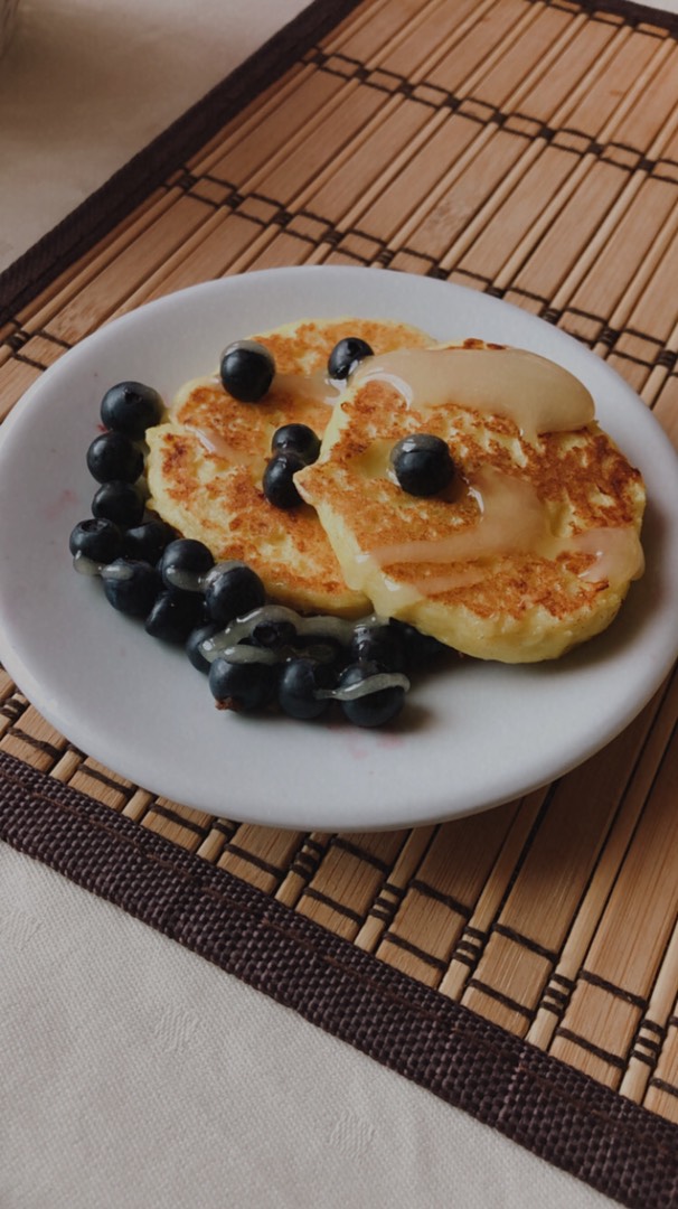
Question: What's the end-to-end length of the blueberry cluster, in cm? Return JSON.
Answer: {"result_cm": 10.1}

Question: What gripper opening do I need for the pancake at (495, 509), in cm? Return JSON.
Answer: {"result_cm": 9.1}

Question: Width of the food on plate at (360, 513) please. In cm, please. Return JSON.
Answer: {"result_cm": 14.9}

Question: How far away does the pancake at (495, 509) sit from the point where this was shot, in cm? Return JSON.
Answer: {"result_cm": 46.4}

